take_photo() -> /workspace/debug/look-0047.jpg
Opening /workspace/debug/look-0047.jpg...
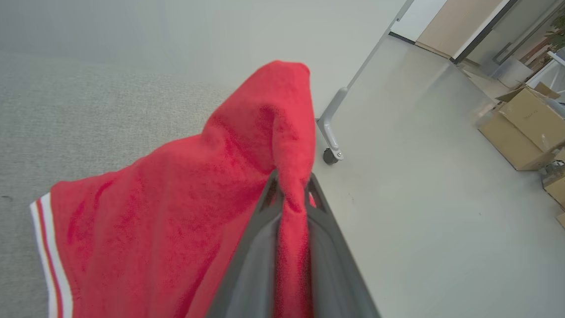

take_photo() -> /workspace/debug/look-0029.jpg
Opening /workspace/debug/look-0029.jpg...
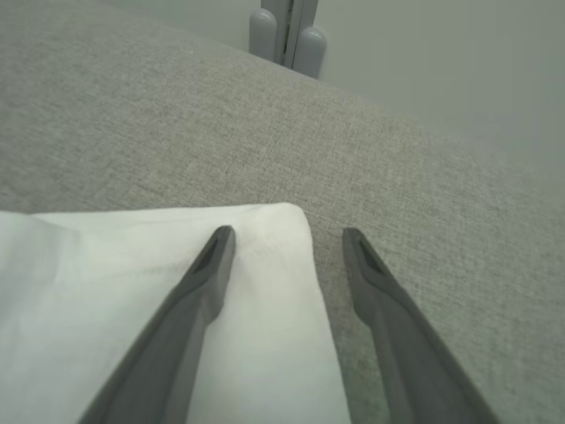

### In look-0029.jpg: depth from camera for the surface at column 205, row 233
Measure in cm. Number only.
10.3

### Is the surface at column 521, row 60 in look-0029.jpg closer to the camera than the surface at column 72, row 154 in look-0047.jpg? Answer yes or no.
no

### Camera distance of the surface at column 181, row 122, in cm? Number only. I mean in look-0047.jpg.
31.3

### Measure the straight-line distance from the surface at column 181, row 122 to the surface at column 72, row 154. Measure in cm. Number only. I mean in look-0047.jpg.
11.9

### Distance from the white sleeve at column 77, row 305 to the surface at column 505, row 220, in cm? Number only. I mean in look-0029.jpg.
17.5

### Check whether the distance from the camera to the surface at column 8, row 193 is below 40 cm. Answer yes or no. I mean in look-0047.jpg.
yes

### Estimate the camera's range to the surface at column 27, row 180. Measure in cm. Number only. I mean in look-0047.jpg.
19.6

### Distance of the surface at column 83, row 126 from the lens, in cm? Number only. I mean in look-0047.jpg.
24.9

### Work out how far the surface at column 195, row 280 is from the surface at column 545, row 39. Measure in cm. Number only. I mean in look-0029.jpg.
44.6

